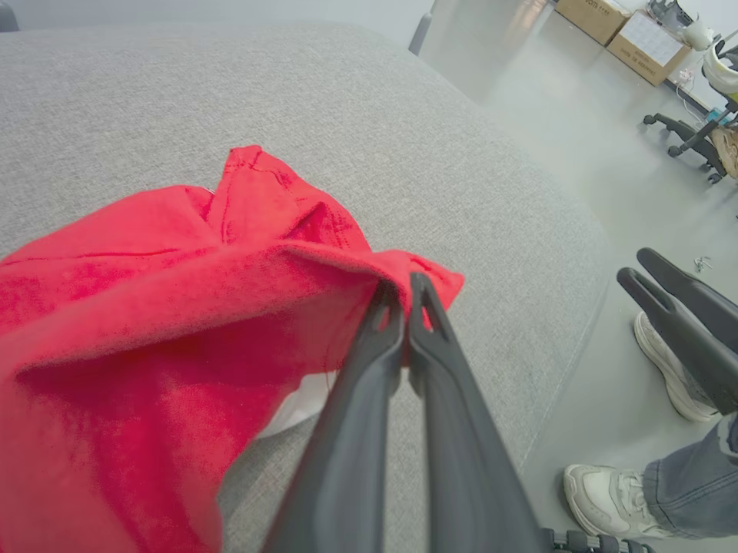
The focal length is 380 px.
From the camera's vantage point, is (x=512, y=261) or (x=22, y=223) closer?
(x=22, y=223)

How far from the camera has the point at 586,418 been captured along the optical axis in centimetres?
71.0

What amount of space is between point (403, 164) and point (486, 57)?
1912 mm

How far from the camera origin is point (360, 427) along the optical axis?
0.209ft

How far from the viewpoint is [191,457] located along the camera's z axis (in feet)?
0.428

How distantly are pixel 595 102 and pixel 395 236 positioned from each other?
2.386 m

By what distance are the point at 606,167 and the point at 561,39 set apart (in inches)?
65.84

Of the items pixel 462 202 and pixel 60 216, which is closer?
pixel 60 216

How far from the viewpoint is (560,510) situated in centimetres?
59.0

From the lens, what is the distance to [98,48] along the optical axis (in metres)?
0.286

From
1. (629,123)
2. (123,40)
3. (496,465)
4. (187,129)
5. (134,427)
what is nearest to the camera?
(496,465)

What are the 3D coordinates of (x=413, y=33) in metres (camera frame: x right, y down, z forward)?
(0.130, -0.720, 1.070)

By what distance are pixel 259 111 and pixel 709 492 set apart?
731mm

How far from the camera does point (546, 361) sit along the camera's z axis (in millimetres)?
297

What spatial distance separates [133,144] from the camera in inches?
9.31

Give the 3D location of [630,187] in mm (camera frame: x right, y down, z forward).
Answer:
(1136, -386, 1534)

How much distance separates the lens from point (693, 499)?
0.495 metres

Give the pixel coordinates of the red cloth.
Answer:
[133, 307]
